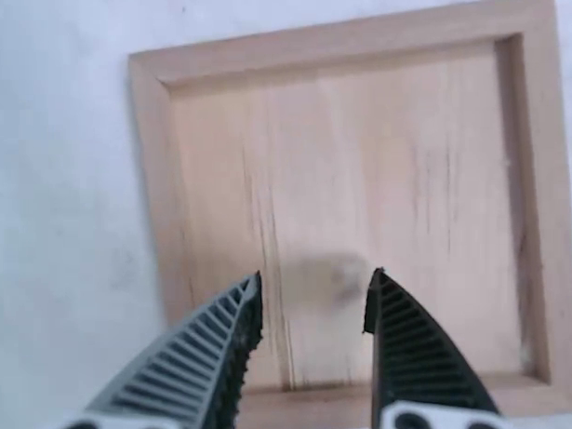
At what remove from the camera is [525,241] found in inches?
4.99

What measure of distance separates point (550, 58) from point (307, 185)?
7.9cm

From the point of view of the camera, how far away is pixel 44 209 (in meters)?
0.136

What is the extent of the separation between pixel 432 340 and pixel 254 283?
0.048 m

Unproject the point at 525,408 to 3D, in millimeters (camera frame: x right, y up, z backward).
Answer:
(74, -61, -131)

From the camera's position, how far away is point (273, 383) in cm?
13.6

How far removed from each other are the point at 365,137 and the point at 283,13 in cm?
4.5

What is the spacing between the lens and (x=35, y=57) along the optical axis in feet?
0.435

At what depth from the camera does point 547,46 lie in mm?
122

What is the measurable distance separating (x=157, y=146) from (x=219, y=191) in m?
0.024

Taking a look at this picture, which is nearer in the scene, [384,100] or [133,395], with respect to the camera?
[133,395]

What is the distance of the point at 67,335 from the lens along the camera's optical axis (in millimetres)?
139

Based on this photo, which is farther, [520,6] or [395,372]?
[520,6]

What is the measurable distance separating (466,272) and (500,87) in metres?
0.056

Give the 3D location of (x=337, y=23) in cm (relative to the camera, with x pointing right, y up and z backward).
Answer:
(1.5, 5.6, -12.4)

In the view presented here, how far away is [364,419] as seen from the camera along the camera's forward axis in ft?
0.441

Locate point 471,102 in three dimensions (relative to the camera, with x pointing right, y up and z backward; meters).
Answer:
(0.055, 0.033, -0.125)

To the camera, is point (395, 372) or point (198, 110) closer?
point (395, 372)

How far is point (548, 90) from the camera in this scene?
12.3 cm

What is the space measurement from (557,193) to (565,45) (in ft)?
0.141

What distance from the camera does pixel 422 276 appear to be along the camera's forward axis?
13.0 centimetres
